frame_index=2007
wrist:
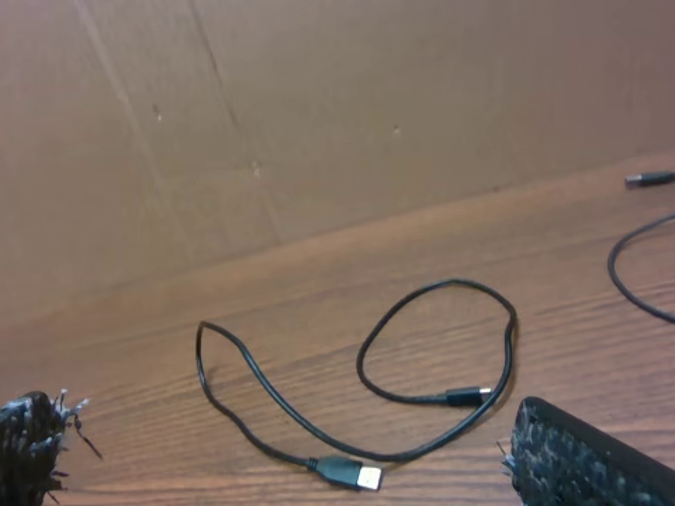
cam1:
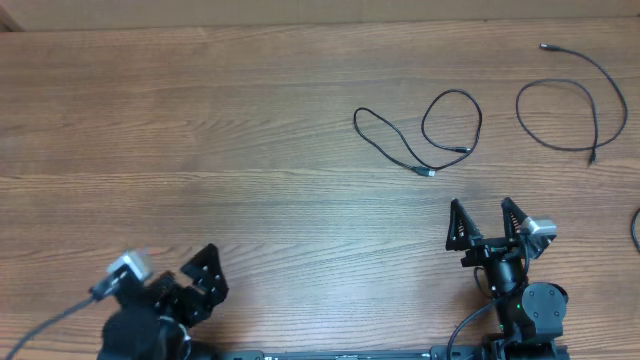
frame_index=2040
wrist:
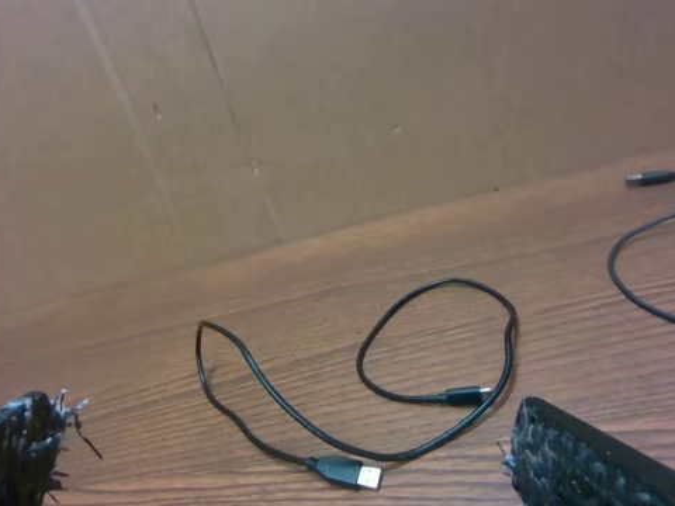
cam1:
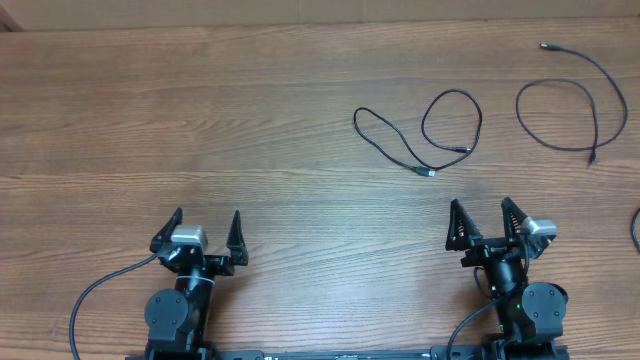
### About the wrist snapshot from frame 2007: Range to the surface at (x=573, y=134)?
22.5 in.

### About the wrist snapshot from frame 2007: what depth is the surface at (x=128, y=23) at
21.1 in.

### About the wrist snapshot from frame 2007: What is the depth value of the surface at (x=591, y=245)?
17.4 in.

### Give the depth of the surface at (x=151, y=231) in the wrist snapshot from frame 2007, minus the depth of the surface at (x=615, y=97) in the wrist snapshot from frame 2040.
4.3 in.

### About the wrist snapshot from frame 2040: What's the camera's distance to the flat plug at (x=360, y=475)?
11.3 in.

